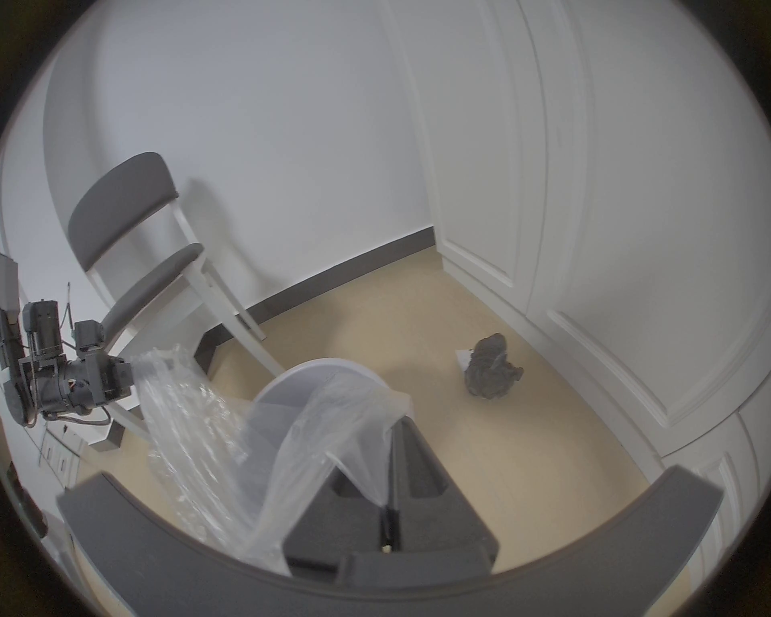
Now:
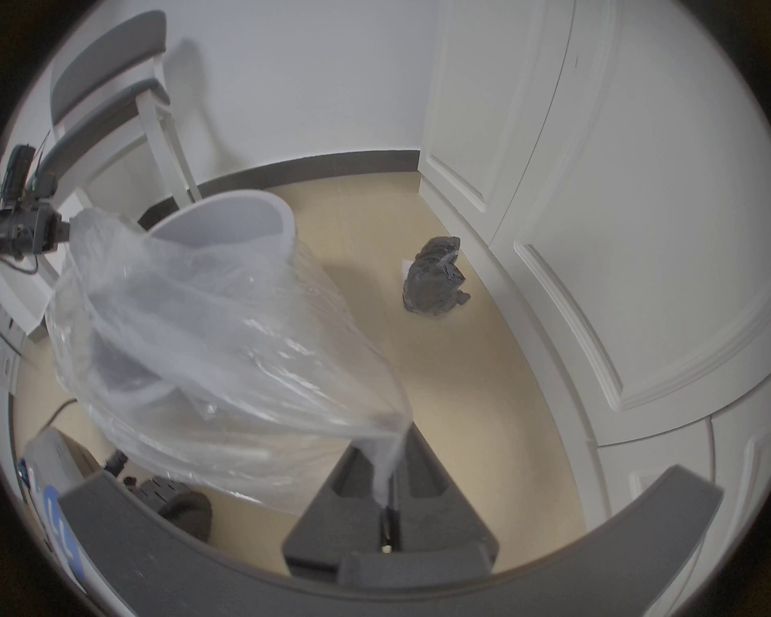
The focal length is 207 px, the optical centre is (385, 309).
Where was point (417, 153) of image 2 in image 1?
[429, 230]
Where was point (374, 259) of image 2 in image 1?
[429, 353]
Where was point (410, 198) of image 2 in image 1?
[439, 277]
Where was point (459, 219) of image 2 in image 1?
[491, 293]
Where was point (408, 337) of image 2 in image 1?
[480, 418]
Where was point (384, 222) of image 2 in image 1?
[425, 312]
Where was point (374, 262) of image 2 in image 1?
[430, 356]
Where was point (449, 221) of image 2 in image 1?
[481, 294]
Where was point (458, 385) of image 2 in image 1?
[532, 447]
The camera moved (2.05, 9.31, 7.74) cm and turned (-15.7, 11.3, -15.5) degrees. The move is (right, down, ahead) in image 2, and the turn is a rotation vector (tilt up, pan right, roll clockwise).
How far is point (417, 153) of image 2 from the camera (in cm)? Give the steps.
In image 1: (429, 230)
Lens distortion: too large to triangulate
Estimated depth ≈ 71.4 cm
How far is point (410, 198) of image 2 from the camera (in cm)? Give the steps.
In image 1: (439, 277)
Lens distortion: too large to triangulate
Estimated depth ≈ 64.3 cm
